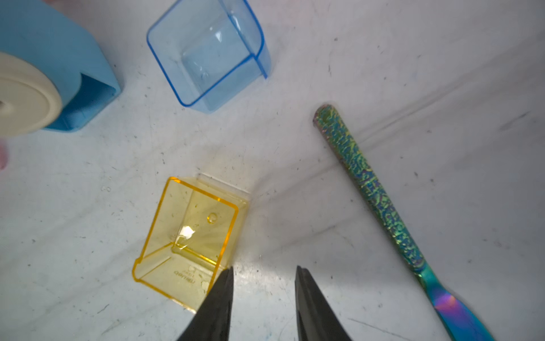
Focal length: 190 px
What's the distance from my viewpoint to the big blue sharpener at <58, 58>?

approx. 0.103 meters

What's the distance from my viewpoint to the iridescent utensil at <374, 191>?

approx. 0.114 meters

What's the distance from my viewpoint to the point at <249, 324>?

approx. 0.132 meters

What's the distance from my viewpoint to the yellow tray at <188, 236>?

approx. 0.138 meters

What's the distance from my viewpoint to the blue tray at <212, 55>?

approx. 0.133 meters

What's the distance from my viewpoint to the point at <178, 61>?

approx. 0.136 meters

